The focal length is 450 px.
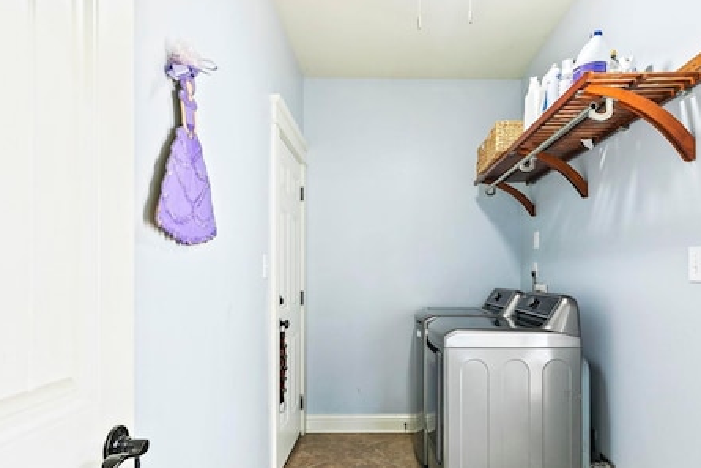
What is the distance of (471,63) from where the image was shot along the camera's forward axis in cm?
305

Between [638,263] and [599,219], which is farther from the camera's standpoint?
[599,219]

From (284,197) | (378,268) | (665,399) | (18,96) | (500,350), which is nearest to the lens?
(18,96)

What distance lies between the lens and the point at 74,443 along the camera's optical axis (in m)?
0.65

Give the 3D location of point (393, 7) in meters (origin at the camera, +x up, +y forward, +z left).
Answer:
(1.17, 2.45, -0.24)

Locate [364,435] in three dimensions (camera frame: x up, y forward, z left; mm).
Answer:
(-1419, 3049, -110)

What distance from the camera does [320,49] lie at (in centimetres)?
297

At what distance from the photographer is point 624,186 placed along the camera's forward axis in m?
1.78

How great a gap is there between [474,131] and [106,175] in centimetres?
291

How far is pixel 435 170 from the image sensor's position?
3.26 metres

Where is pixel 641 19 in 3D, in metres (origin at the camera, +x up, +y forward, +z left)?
(0.82, 1.70, -1.13)

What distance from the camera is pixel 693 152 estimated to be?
4.47 feet

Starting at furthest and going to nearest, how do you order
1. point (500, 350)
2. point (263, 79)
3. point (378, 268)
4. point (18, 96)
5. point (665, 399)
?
point (378, 268) > point (263, 79) > point (500, 350) > point (665, 399) > point (18, 96)

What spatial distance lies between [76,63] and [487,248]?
9.41ft

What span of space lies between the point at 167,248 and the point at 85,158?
0.54 m

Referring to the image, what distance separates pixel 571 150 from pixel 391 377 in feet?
6.28

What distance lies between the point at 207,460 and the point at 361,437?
1.80m

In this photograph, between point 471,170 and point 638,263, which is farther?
point 471,170

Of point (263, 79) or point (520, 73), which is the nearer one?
point (263, 79)

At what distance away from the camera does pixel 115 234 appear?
767 mm

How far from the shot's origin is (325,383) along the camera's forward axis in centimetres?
317

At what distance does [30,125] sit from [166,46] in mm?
737

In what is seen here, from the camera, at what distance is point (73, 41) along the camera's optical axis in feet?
2.30
